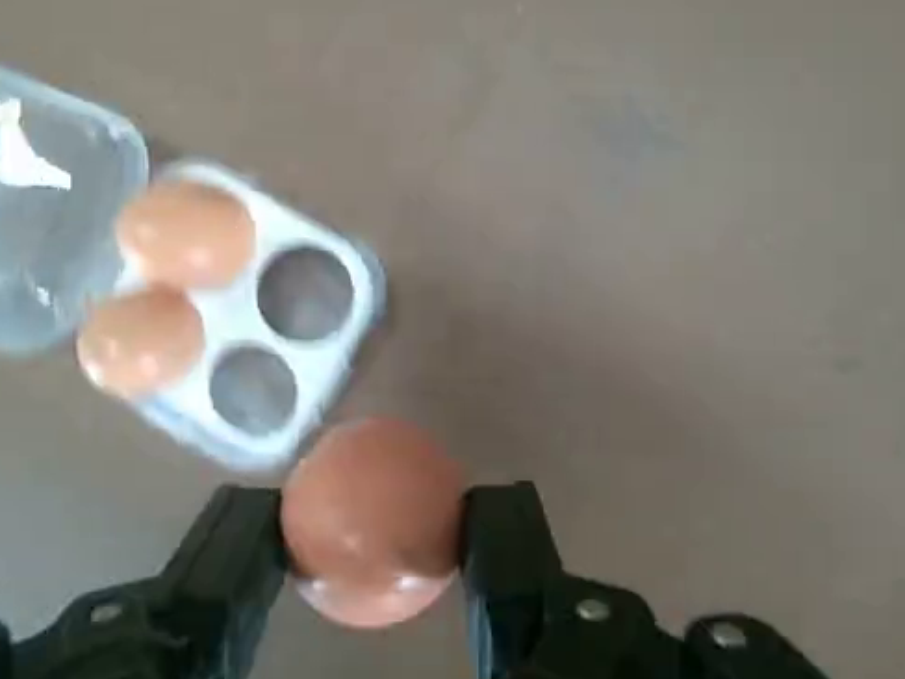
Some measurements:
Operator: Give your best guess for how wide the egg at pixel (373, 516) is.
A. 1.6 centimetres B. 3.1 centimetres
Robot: B. 3.1 centimetres
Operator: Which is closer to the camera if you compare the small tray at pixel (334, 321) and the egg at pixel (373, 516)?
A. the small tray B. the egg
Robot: B. the egg
